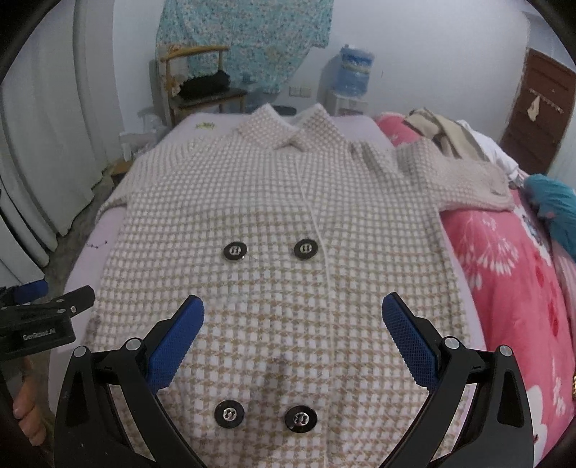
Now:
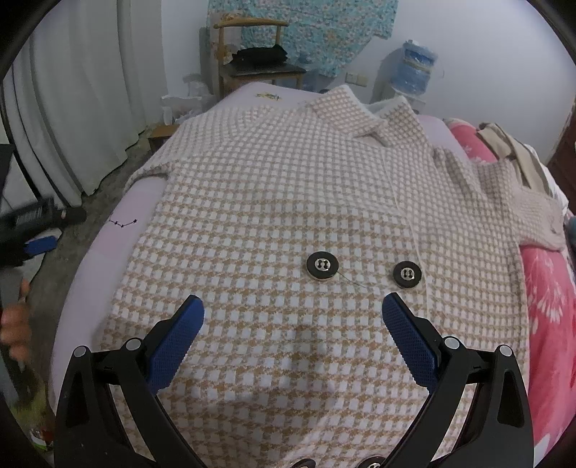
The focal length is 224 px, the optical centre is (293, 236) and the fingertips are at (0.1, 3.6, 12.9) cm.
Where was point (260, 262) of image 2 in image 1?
[192, 256]
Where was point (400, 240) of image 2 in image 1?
[301, 223]
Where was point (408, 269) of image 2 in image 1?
[306, 244]
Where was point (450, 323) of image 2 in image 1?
[357, 284]
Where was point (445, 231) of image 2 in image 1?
[352, 211]
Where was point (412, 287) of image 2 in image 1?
[310, 257]
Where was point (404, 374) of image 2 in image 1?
[320, 328]
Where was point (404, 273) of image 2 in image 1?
[303, 248]
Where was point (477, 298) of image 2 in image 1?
[389, 262]
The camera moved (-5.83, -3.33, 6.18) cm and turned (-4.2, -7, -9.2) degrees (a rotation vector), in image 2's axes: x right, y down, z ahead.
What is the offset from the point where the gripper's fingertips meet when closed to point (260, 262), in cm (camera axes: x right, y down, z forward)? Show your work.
Same point in image 1: (192, 256)
Lens distortion: too large to triangulate
Estimated depth ≈ 18.4 cm
Right of the camera = (x - centre x) · depth / focal length = (260 - 293) · 18.4 / 224 = -2.7 cm
Down from the camera = (y - centre y) · depth / focal length = (262 - 236) · 18.4 / 224 = 2.1 cm
From the fingertips = (right, down, depth) - fingertips = (-2.7, 2.1, 18.4) - (0.1, 3.6, 12.9) = (-2.8, -1.5, 5.5) cm
Would the fingertips close on that exact spot? no
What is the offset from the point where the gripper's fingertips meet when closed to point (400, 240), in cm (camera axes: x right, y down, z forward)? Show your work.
Same point in image 1: (301, 223)
Lens distortion: too large to triangulate
Estimated depth ≈ 20.0 cm
Right of the camera ≈ 10.5 cm
Down from the camera ≈ 0.3 cm
From the fingertips = (right, down, depth) - fingertips = (10.5, 0.3, 20.0) - (0.1, 3.6, 12.9) = (10.4, -3.3, 7.1) cm
Would the fingertips close on that exact spot? no
